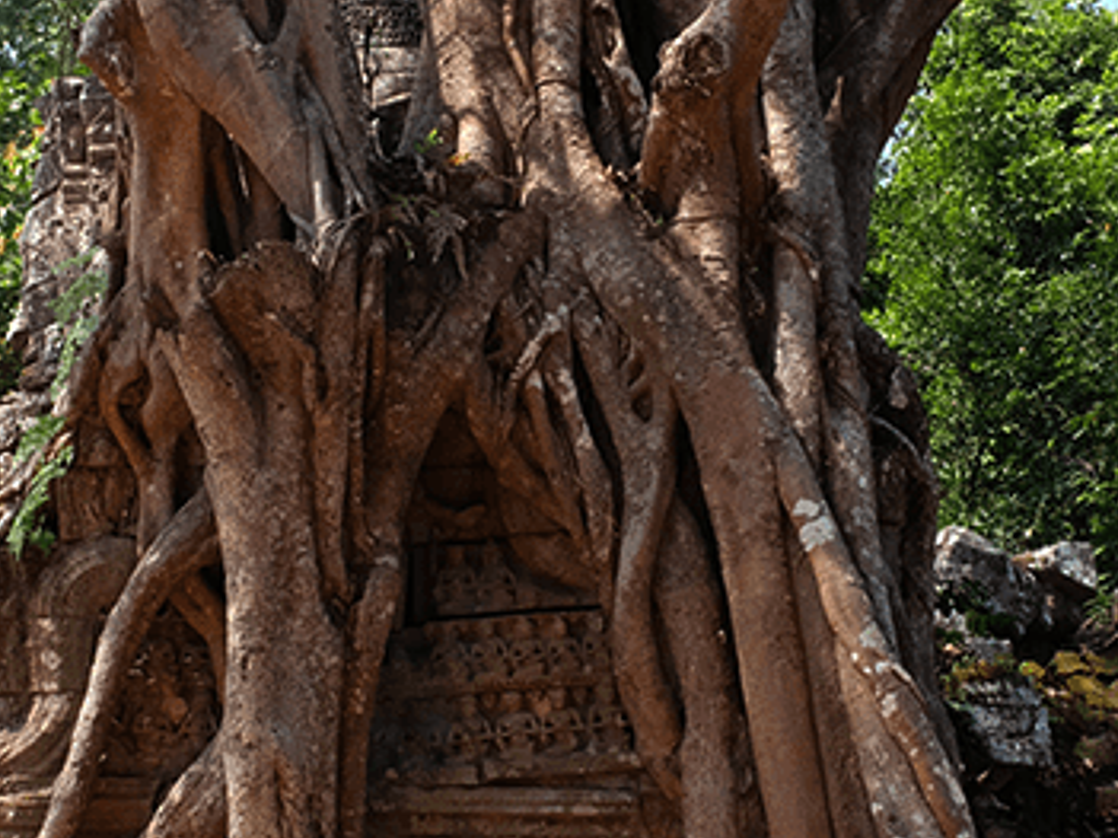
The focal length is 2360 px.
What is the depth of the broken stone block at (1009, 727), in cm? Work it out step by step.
Endpoints: (953, 709), (1048, 709)
Physical span ≈ 25.3 cm
Span in the image = 1048 - 953 = 95 px
Depth = focal length * physical span / span in the image = 2360 * 25.3 / 95 = 628.5 cm
